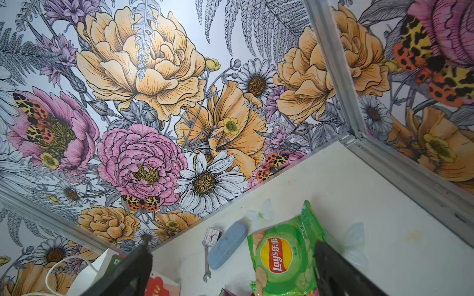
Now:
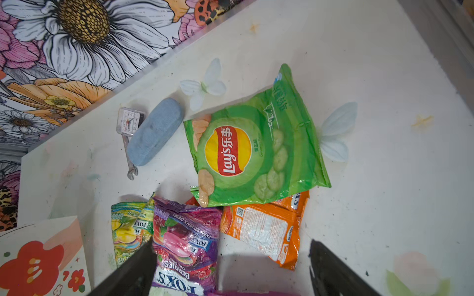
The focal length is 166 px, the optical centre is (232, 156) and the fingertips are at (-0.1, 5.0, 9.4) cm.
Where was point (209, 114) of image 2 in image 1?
[263, 230]
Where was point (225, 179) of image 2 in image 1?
[274, 275]
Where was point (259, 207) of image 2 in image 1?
out of view
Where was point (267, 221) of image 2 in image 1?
out of view
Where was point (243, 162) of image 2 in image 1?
[287, 263]
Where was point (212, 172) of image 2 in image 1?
[265, 269]
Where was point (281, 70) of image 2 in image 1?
[304, 203]
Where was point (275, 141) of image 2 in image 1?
[306, 246]
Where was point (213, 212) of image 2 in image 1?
out of view
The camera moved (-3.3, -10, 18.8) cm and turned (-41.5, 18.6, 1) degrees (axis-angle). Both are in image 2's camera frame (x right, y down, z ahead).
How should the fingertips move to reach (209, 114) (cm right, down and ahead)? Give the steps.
Same point in image 1: (263, 230)
Lens distortion: small, but non-square pixels can throw off triangulation
Depth ~ 31.2 cm
Right of the camera ~ -4.3 cm
Down from the camera ~ -7.5 cm
From the fingertips = (right, down, depth) - fingertips = (-4.3, -7.5, 31.2) - (-0.1, 5.0, 9.4) = (-4.2, -12.5, 21.8) cm
Between the fingers? no
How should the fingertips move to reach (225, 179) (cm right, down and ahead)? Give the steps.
Same point in image 1: (274, 275)
Lens distortion: small, but non-square pixels can throw off triangulation
Depth ~ 26.5 cm
Right of the camera ~ -1.1 cm
Down from the camera ~ 3.4 cm
From the fingertips = (right, down, depth) - fingertips = (-1.1, 3.4, 26.5) - (-0.1, 5.0, 9.4) = (-1.0, -1.6, 17.1) cm
Between the fingers? no
